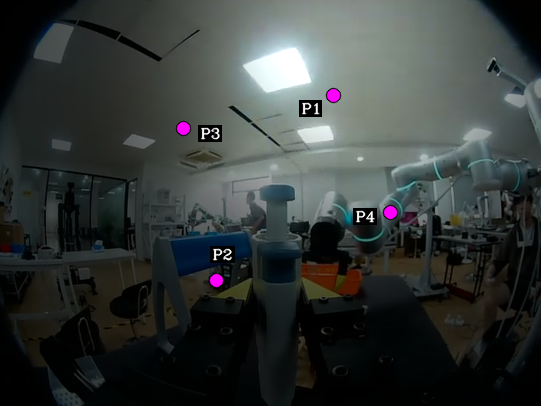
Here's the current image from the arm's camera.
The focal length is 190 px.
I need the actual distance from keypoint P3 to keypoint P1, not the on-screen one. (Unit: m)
2.45
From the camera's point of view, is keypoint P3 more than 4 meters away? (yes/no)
no
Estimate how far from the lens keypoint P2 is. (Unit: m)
2.89
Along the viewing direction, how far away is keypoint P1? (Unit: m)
2.12
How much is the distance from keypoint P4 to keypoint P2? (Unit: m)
2.98
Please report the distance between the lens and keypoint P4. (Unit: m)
0.56
